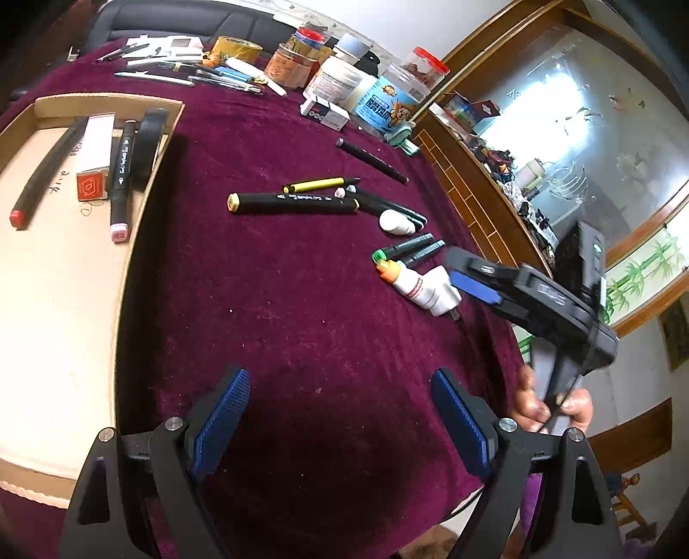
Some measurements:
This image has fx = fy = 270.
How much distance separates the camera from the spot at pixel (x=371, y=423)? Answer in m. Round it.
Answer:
I'd say 0.18 m.
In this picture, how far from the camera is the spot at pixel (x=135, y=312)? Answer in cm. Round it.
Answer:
Depth: 12 cm.
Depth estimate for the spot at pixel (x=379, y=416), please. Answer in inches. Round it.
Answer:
That's 7 in.
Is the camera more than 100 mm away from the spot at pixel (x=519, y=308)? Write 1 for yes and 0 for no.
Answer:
1
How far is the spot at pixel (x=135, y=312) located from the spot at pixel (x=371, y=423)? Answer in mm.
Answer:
About 175 mm, straight-line.
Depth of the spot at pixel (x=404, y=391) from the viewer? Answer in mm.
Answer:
210 mm or so.
